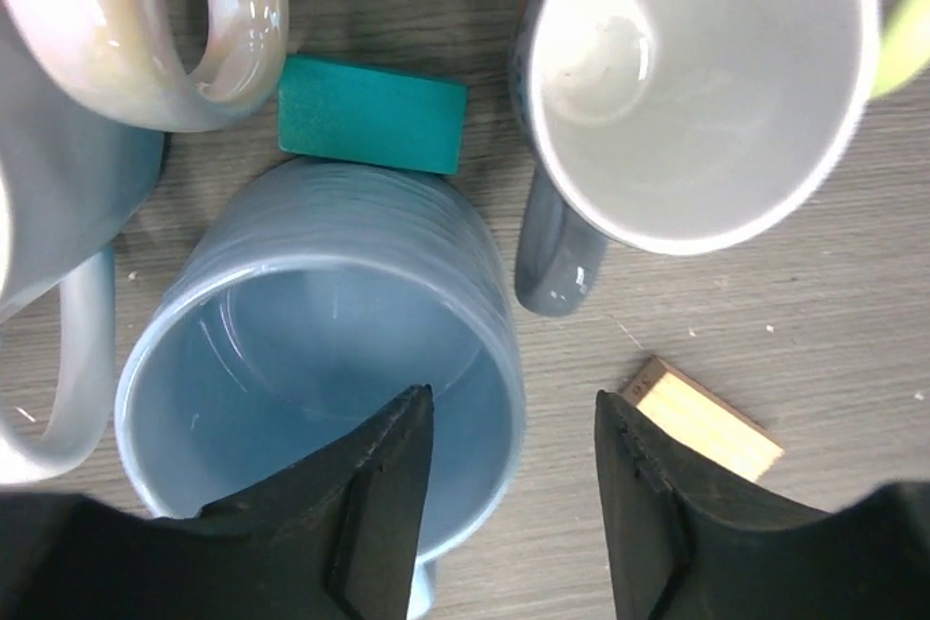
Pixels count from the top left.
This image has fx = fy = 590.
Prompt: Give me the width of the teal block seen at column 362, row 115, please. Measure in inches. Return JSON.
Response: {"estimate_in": 1.0}

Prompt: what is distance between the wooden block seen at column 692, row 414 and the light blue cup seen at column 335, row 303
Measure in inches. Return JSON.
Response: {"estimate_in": 5.7}

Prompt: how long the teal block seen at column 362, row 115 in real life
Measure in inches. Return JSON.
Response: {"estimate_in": 2.0}

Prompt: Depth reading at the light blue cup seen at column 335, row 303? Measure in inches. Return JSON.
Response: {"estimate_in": 8.1}

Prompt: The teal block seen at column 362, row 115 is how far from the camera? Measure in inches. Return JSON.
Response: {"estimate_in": 6.3}

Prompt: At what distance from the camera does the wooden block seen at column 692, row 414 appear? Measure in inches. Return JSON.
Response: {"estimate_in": 9.4}

